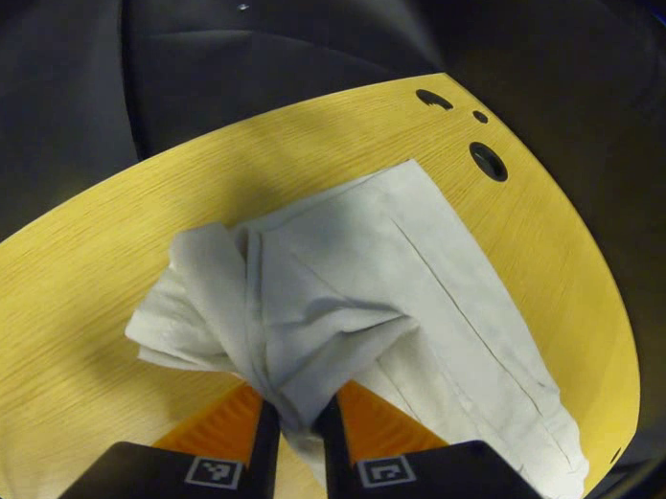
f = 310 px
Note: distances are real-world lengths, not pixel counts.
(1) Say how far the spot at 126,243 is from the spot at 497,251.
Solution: about 275 mm
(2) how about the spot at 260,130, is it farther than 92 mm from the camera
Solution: yes
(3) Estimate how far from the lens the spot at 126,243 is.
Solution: about 131 mm
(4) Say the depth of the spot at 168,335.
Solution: about 118 mm
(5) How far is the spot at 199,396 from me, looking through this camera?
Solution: about 115 mm
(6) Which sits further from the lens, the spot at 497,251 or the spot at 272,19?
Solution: the spot at 272,19
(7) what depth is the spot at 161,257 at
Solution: about 136 mm
